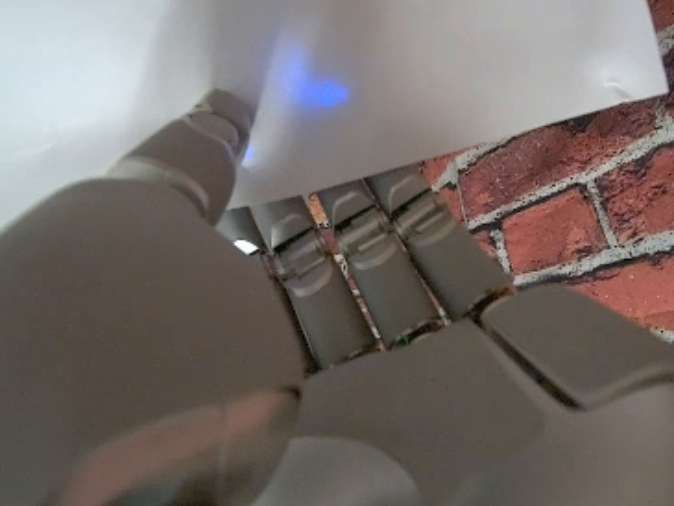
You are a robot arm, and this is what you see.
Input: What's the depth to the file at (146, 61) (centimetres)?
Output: 14.5 cm
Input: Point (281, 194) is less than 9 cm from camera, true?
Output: Nope
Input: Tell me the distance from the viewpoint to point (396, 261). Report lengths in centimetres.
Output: 11.2 cm
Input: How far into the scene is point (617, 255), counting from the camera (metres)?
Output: 0.338 m
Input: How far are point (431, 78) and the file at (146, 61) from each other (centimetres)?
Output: 9.8 cm
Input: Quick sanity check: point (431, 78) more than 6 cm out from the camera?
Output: Yep
